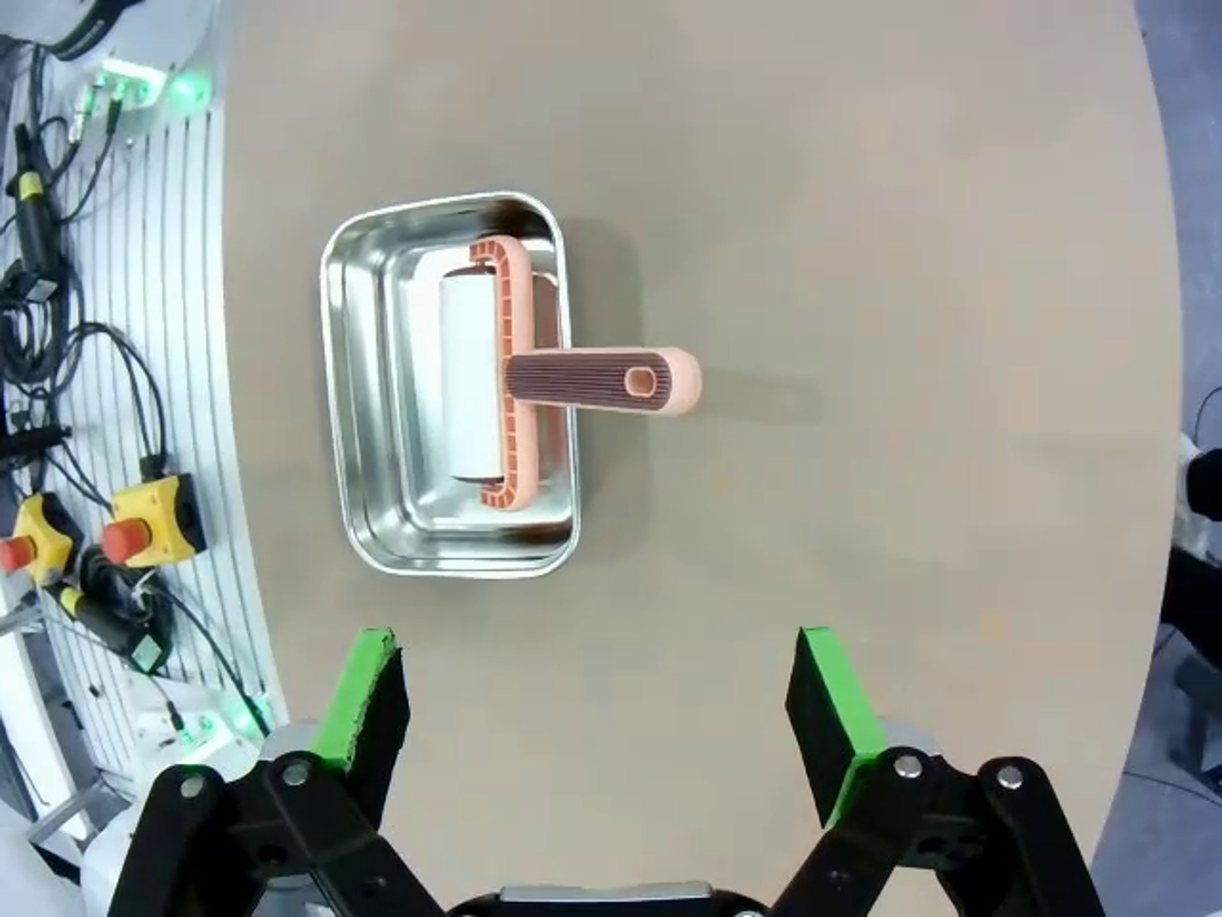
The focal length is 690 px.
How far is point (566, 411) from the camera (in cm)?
33.9
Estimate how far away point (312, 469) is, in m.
0.405
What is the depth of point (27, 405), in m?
0.611
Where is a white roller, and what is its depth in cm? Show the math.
Location: (468, 295)
Edge pixels: (466, 276), (474, 478)
Size in the image = √((474 − 466)² + (478 − 276)²) = 202 px
Physical size ≈ 9.9 cm
Depth = focal length × physical size ÷ size in the image = 690 × 9.9 ÷ 202 = 33.8 cm
